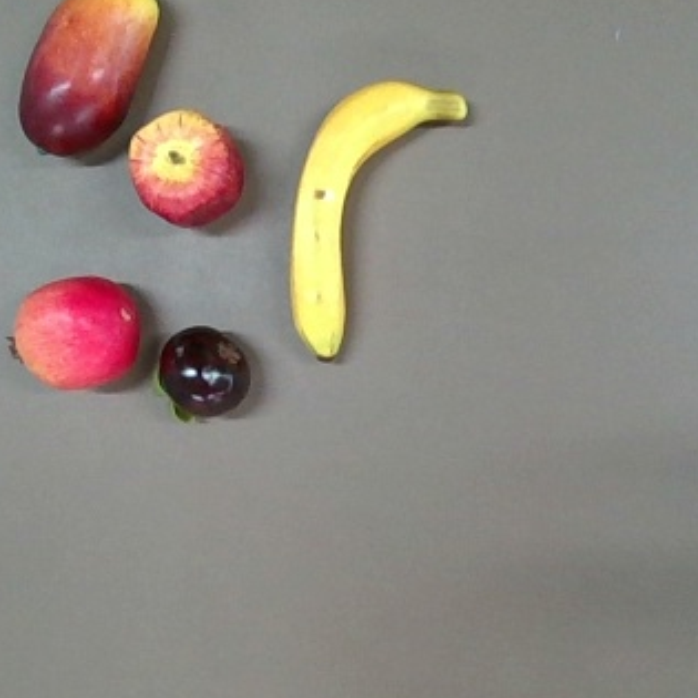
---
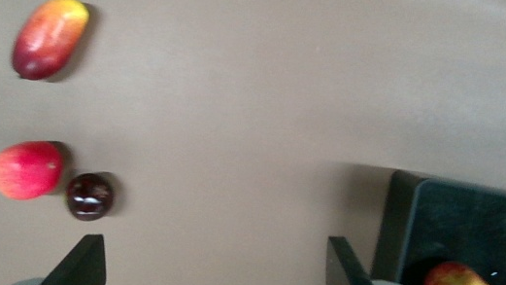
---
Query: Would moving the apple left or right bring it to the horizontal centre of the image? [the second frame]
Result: left
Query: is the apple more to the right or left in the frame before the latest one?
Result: left
